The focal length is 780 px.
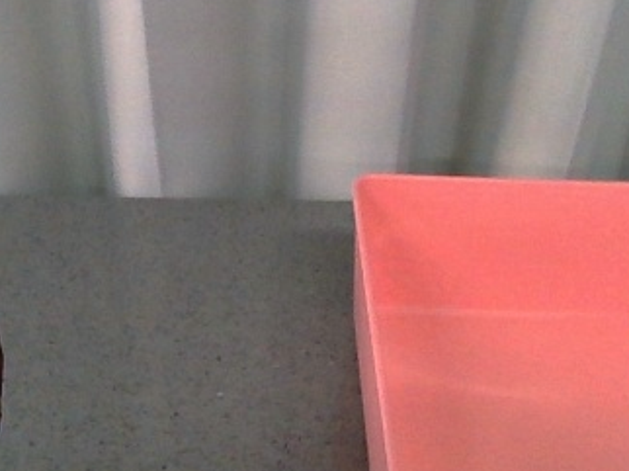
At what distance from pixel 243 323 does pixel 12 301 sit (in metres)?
0.17

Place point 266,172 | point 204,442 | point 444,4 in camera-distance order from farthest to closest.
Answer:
point 266,172 > point 444,4 > point 204,442

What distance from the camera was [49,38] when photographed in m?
0.62

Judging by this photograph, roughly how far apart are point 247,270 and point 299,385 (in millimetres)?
122

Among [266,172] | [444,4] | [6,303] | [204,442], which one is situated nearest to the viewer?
[204,442]

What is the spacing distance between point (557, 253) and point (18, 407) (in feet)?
1.20

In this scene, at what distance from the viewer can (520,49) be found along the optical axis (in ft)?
2.06

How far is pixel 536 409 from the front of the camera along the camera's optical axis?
495 mm

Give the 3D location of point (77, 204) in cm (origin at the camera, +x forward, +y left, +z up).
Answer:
(65.2, 20.3, 2.7)

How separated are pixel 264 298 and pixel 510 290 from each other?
0.17 m

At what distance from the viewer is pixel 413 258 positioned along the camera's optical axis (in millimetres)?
545

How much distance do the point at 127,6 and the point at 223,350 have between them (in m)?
0.26

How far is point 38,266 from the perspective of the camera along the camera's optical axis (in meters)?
0.58

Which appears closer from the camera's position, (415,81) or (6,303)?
(6,303)

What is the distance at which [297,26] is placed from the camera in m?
0.61

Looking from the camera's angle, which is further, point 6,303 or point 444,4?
point 444,4

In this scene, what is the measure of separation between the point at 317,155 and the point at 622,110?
0.865 feet

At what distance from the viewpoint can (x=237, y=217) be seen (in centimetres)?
65.0

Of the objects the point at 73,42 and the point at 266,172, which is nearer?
the point at 73,42

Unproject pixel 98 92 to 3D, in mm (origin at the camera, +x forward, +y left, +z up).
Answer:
(632, 181, 119)

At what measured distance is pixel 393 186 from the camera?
0.51 meters

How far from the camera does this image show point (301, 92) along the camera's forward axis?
64.3 centimetres

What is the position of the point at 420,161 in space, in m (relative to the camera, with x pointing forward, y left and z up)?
(0.706, -0.094, 0.068)
